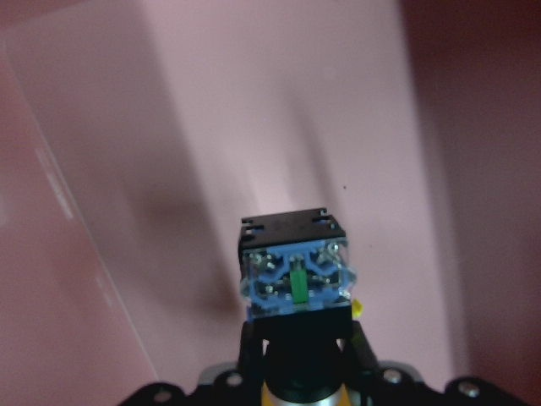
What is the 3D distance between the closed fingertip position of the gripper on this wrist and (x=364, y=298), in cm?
5.4

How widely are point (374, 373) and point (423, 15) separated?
0.449 ft

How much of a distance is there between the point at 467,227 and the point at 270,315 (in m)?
0.11

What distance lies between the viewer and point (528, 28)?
16.1cm

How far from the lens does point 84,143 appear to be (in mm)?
168

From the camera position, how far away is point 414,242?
0.627ft

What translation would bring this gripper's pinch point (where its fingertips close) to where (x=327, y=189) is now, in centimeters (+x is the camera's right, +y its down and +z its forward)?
(1.4, -6.4, 2.0)

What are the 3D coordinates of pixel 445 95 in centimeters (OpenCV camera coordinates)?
(7.5, -4.7, 16.9)

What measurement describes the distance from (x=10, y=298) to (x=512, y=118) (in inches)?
8.23

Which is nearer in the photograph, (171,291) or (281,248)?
(281,248)

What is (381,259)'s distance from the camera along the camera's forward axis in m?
0.19

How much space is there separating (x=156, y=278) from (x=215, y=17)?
0.396 ft

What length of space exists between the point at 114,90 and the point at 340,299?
12.2cm

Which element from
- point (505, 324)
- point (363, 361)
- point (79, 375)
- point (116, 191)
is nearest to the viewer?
point (363, 361)

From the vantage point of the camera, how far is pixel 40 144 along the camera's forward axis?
0.536ft

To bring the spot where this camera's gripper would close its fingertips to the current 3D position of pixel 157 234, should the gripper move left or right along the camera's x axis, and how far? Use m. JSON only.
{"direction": "left", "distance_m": 0.066}

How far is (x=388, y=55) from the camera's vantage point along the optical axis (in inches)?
6.41

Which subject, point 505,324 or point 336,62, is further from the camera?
point 505,324

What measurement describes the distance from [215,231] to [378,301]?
9.1 centimetres

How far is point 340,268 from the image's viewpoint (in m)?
0.13

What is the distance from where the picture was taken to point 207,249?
187 mm

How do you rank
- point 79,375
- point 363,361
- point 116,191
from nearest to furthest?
point 363,361, point 79,375, point 116,191

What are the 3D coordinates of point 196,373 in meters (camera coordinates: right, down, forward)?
(-0.040, 0.090, 0.210)

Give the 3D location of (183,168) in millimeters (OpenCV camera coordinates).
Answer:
(-39, -16, 174)

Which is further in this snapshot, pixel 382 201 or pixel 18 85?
pixel 382 201

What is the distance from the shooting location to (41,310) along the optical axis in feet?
0.46

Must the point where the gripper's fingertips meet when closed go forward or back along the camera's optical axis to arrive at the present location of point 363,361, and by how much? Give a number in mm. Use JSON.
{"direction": "back", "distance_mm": 36}
